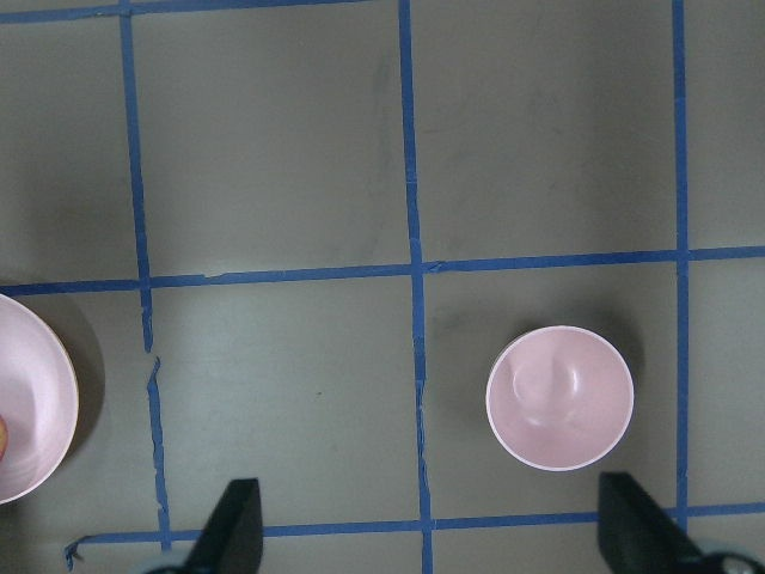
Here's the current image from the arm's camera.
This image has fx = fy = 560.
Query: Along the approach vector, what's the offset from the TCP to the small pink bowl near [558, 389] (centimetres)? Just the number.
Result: 33.7
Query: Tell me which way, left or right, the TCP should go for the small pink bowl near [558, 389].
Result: right
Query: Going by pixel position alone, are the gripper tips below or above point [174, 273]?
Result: below
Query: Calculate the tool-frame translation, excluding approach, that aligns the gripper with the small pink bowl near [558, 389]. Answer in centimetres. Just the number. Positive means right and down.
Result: (14.2, 6.8)
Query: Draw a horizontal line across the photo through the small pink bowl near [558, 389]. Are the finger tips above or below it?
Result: below
